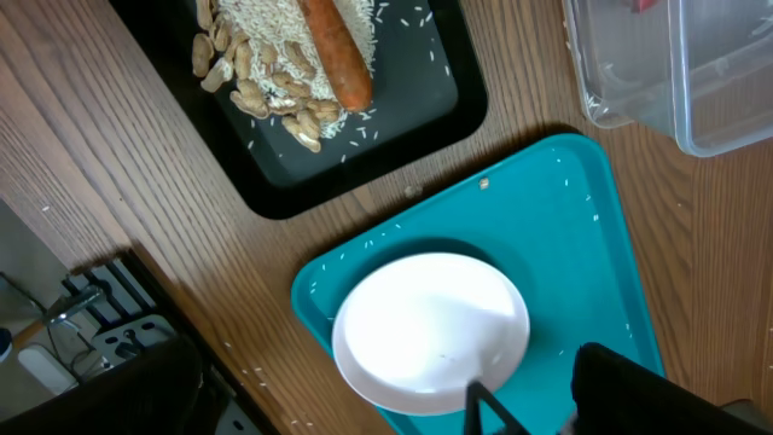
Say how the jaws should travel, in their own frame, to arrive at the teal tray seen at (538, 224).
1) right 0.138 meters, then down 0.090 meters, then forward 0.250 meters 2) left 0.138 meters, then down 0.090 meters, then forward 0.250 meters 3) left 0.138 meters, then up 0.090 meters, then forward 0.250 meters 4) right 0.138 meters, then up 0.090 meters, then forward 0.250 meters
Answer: 1
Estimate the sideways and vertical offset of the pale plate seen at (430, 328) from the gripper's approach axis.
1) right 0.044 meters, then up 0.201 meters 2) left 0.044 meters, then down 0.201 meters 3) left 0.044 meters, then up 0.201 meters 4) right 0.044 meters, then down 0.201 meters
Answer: 4
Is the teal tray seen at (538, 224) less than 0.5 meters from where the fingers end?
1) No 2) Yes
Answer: 2
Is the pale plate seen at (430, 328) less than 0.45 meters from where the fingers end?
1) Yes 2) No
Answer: 1
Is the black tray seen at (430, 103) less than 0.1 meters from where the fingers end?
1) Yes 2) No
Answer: 2
